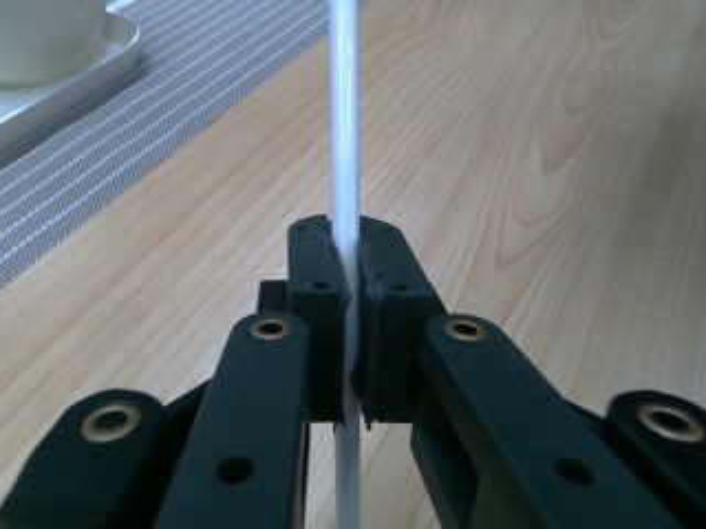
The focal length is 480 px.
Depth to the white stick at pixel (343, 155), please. 3.7 in
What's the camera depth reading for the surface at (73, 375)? 6.5 in
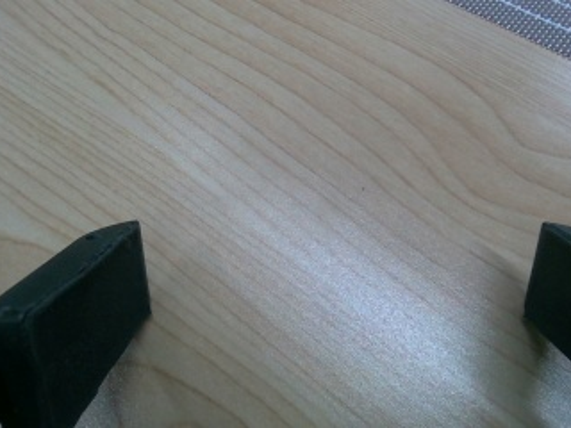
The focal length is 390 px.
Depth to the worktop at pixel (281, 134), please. 4.7 in
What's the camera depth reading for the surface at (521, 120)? 4.7 in
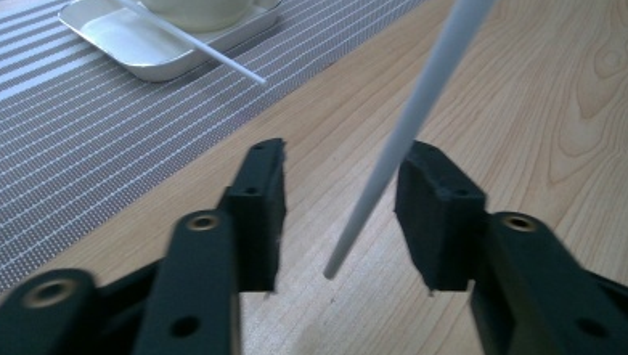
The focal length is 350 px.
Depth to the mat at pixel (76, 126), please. 9.0 in
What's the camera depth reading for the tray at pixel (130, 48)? 11.1 in
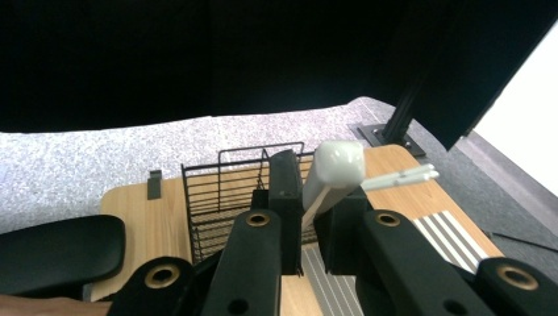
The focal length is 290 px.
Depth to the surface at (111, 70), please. 39.8 in
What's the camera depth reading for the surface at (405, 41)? 52.8 in
